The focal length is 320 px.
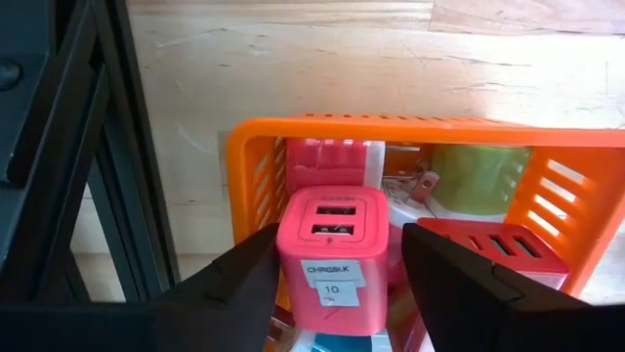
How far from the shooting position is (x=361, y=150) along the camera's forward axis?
0.337 ft

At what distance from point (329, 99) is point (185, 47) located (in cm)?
5.7

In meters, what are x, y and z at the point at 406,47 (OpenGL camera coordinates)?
(0.034, 0.049, -0.116)

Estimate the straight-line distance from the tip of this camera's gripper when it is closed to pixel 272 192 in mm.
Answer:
29

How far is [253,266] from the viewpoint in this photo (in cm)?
7.3

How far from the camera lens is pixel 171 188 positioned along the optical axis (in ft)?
0.48

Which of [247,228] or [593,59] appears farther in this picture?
[593,59]

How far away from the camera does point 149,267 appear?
0.471 ft

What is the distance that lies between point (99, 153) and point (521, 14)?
160 millimetres

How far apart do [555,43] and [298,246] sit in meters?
0.12

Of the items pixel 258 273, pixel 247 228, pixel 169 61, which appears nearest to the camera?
pixel 258 273

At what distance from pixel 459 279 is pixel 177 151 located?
118 millimetres

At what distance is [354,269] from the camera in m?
0.08

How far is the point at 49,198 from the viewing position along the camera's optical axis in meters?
0.08

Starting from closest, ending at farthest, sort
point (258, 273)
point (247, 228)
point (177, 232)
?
point (258, 273) < point (247, 228) < point (177, 232)

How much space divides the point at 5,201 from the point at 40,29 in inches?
1.74

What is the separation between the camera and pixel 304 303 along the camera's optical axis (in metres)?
0.09

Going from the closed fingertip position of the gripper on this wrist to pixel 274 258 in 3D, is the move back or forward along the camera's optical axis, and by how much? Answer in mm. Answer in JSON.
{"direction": "back", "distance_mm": 19}

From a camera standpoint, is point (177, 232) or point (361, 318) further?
point (177, 232)

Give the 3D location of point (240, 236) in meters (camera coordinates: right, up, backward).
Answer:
(-0.023, -0.018, -0.099)

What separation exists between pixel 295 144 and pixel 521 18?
3.67 inches

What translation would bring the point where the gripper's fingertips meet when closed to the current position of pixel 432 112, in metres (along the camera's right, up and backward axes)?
(0.037, 0.046, -0.018)

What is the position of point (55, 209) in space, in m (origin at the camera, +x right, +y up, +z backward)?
(-0.071, -0.008, -0.085)

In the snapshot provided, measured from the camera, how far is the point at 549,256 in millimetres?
96

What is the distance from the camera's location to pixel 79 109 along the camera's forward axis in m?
0.09

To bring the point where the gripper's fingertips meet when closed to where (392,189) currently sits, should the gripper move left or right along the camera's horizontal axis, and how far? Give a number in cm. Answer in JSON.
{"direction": "right", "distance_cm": 2.1}

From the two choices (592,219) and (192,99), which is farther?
(192,99)
